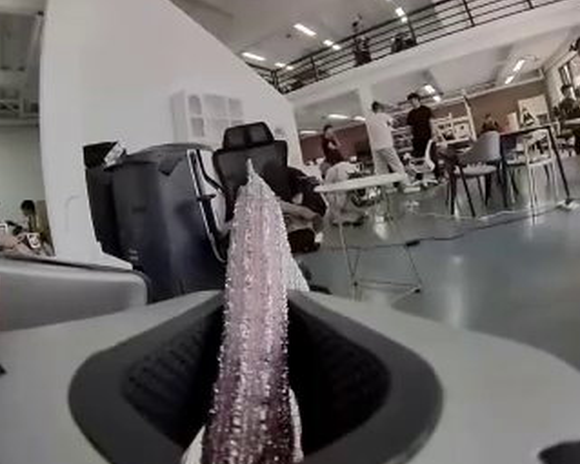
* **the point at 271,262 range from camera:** 10.1 centimeters
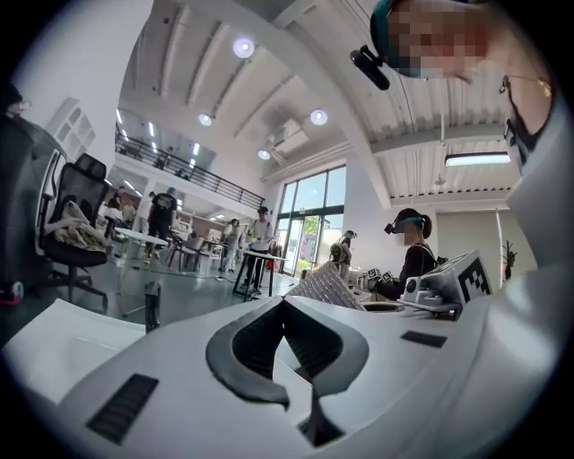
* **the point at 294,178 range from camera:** 590.6 centimeters
